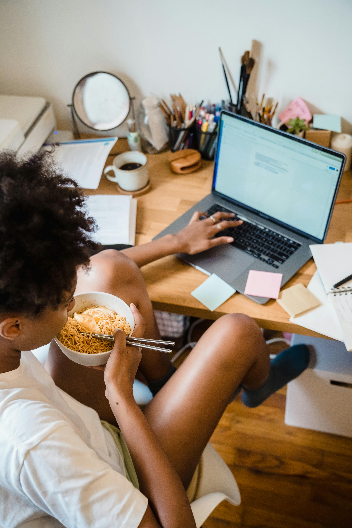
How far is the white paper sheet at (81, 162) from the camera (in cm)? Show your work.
Edge pixels: (53, 154), (108, 154)
Physical span ≈ 19.2 cm
Span in pixels = 108 - 53 = 55 px
Focal length ≈ 380 px
Distance = focal length × physical span / span in pixels = 380 × 19.2 / 55 = 132.7 cm
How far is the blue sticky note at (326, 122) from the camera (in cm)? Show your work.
Edge pixels: (312, 123), (341, 124)
Physical span ≈ 9.1 cm
Span in pixels = √((341 - 312)² + (124 - 123)²) = 29 px
Distance = focal length × physical span / span in pixels = 380 × 9.1 / 29 = 119.2 cm
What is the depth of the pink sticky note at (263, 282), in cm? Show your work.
Edge pixels: (246, 281), (280, 286)
Physical span ≈ 8.6 cm
Span in pixels = √((280 - 246)² + (286 - 281)²) = 34 px
Distance = focal length × physical span / span in pixels = 380 × 8.6 / 34 = 96.1 cm
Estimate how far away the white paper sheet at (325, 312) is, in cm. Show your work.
Edge pixels: (297, 316), (343, 341)
Physical span ≈ 12.3 cm
Span in pixels = √((343 - 297)² + (341 - 316)²) = 52 px
Distance = focal length × physical span / span in pixels = 380 × 12.3 / 52 = 89.9 cm
